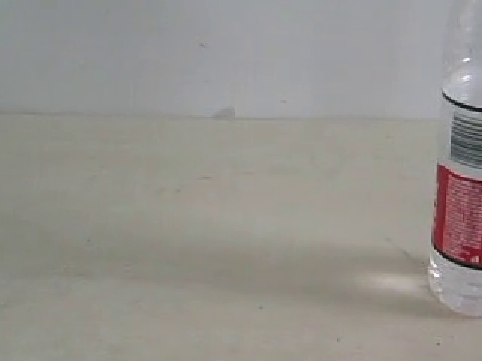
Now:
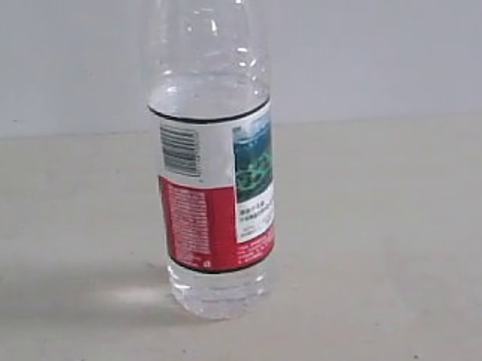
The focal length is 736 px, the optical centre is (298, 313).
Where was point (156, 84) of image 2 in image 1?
[454, 72]
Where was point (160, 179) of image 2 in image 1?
[440, 168]
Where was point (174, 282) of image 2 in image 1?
[433, 273]
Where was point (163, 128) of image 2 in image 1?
[457, 117]
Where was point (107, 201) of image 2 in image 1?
[365, 186]
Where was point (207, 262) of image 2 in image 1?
[475, 258]
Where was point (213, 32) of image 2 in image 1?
out of view
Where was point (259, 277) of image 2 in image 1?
out of view
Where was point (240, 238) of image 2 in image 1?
out of view
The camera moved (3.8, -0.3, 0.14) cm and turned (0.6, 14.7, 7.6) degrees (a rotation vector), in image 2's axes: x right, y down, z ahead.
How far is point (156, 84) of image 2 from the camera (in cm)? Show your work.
Same point in image 1: (454, 72)
Lens distortion: small
Corrected for the turn = (454, 72) rotated by (-0.6, -14.7, -7.6) degrees = (231, 78)
Parallax in x = 231 - 156 = 75 px
Pixels from centre = 231 - 298 = -67 px
Depth = (focal length · move right - pixels from centre · move ahead) / parallax = (736 · 3.8 - (-67) · 0.14) / 75 = (2796.8 - (-9.38)) / 75 = 2806.18 / 75 = 37.4 cm
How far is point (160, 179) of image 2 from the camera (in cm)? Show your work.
Same point in image 1: (440, 168)
Lens distortion: small
Corrected for the turn = (440, 168) rotated by (-0.6, -14.7, -7.6) degrees = (230, 173)
Parallax in x = 230 - 160 = 70 px
Pixels from centre = 230 - 298 = -68 px
Depth = (focal length · move right - pixels from centre · move ahead) / parallax = (736 · 3.8 - (-68) · 0.14) / 70 = (2796.8 - (-9.52)) / 70 = 2806.32 / 70 = 40.1 cm
